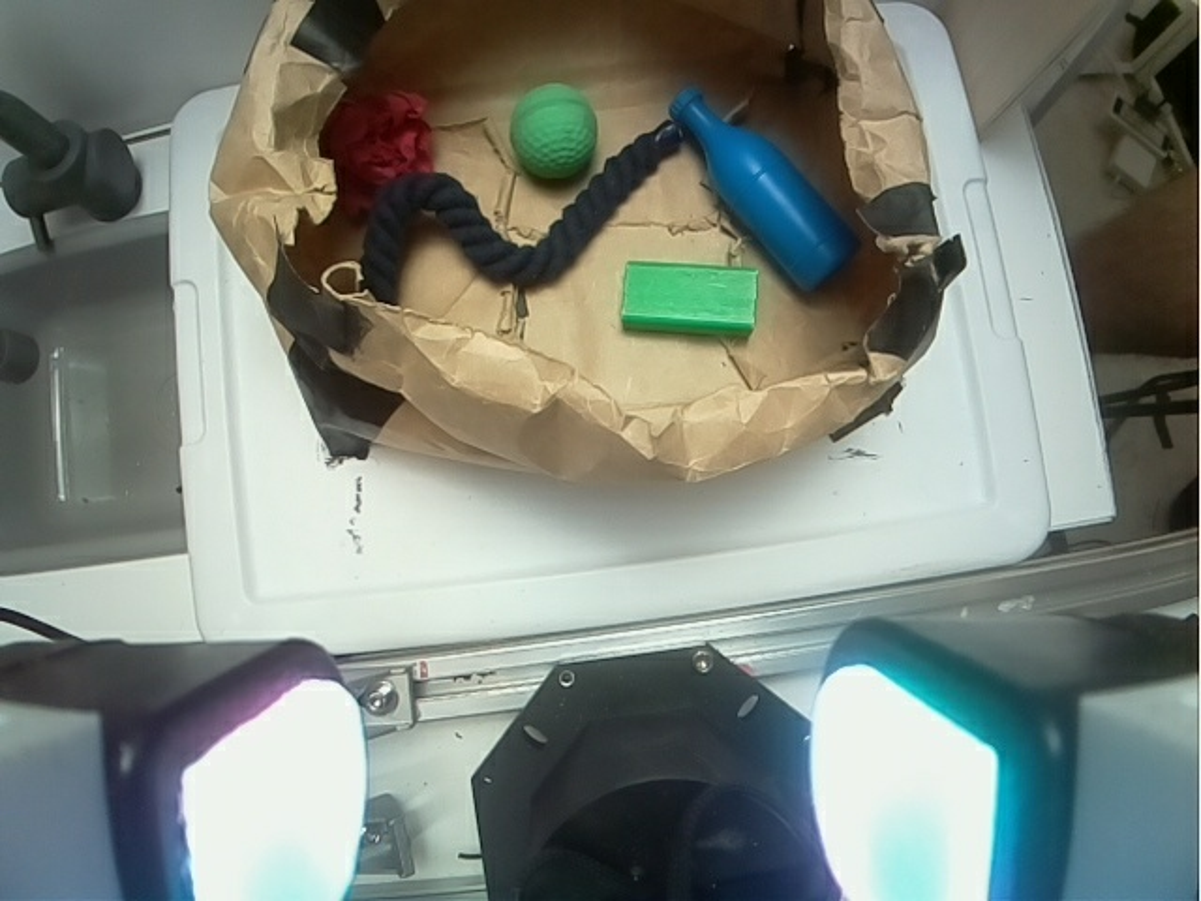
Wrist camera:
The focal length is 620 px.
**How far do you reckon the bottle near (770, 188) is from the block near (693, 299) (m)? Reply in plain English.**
Taking depth into account, the bottle near (770, 188) and the block near (693, 299) are 0.059 m apart.

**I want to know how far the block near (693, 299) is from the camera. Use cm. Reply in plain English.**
The block near (693, 299) is at a depth of 28.1 cm.

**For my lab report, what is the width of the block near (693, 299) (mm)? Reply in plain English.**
A grasp on the block near (693, 299) requires a jaw opening of about 32 mm.

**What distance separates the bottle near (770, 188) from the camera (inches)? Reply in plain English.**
The bottle near (770, 188) is at a depth of 10.7 in.

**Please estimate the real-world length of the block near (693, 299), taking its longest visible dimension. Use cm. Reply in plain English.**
Measured end to end, the block near (693, 299) is approximately 6.1 cm.

